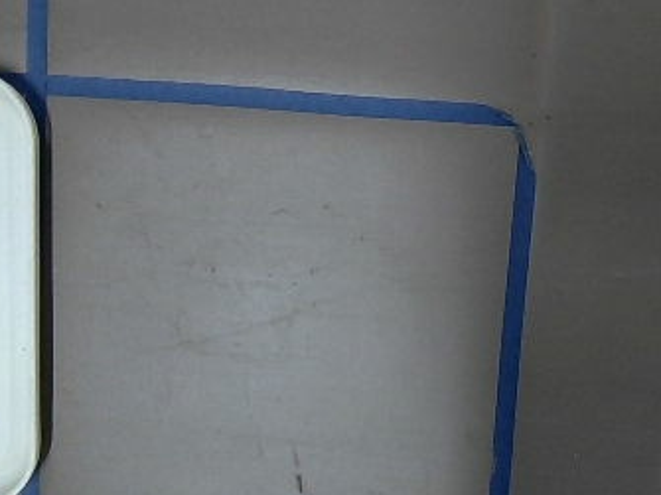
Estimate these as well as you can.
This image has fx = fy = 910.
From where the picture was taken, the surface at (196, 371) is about 47.8 centimetres away.
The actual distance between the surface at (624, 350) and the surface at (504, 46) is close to 16.2 centimetres.
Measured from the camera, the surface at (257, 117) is 45.0 centimetres away.
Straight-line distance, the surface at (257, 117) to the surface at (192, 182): 4.6 centimetres.
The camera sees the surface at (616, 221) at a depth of 43.4 centimetres.
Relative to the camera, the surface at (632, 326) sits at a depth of 44.3 centimetres.
